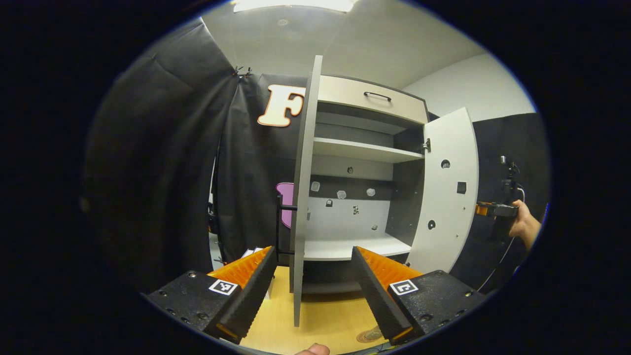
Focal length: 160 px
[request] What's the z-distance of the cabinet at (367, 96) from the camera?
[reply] About 48.1 cm from the camera.
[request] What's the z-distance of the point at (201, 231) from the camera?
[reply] About 60.4 cm from the camera.
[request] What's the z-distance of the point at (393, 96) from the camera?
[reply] About 49.1 cm from the camera.
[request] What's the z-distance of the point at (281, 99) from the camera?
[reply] About 75.1 cm from the camera.
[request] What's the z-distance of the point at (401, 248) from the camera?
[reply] About 54.3 cm from the camera.
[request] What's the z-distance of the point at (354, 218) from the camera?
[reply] About 75.8 cm from the camera.
